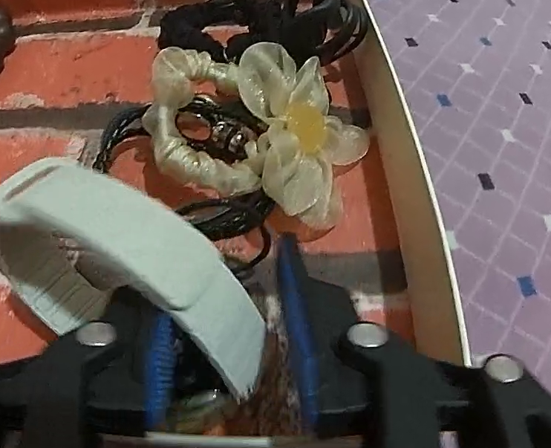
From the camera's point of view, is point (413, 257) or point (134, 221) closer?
point (134, 221)

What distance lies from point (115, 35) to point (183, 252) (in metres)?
0.190

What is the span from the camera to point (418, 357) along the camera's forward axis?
0.078m

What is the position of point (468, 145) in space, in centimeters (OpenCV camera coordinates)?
(9.0, -3.3, 19.7)

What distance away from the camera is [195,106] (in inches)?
6.67

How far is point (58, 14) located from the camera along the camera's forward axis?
0.244 meters

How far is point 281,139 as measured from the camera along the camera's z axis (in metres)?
0.152

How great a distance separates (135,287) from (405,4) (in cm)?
25.8

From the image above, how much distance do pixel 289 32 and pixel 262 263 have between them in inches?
3.53

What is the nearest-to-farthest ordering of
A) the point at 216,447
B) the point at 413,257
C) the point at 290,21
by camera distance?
1. the point at 216,447
2. the point at 413,257
3. the point at 290,21

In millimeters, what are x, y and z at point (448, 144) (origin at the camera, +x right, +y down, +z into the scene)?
(79, -33, 197)

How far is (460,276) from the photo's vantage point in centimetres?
16.0

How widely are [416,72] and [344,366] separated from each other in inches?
7.48

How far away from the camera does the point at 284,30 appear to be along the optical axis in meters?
0.170

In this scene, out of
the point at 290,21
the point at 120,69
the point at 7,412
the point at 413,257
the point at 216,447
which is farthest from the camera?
the point at 120,69

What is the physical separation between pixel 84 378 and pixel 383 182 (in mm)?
141

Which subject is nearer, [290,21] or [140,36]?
[290,21]

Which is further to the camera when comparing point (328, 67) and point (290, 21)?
point (328, 67)

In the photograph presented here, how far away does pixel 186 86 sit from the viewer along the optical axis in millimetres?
164

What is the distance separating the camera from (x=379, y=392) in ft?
0.231

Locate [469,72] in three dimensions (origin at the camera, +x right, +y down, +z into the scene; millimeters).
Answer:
(110, -78, 228)

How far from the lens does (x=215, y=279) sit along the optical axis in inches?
3.95

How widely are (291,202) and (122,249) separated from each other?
0.070 meters
